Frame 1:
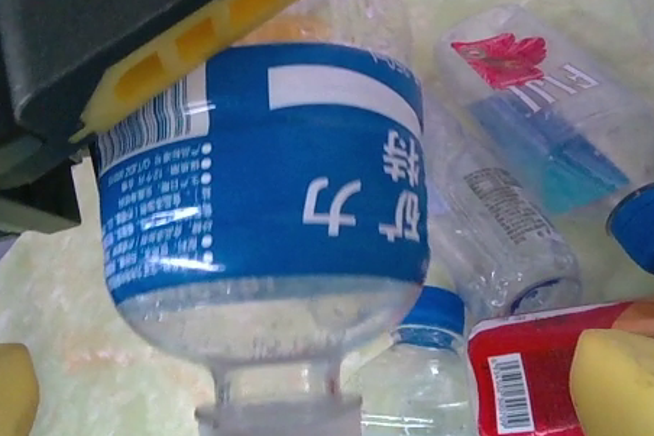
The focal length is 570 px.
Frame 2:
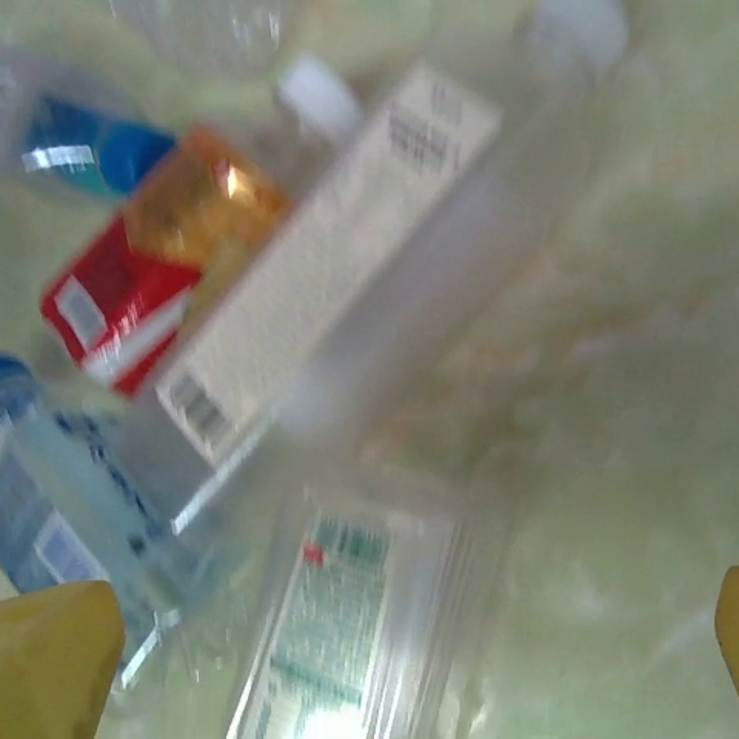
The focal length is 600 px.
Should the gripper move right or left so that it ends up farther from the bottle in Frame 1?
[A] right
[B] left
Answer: [B] left
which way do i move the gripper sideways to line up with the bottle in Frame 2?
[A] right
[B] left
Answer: [B] left
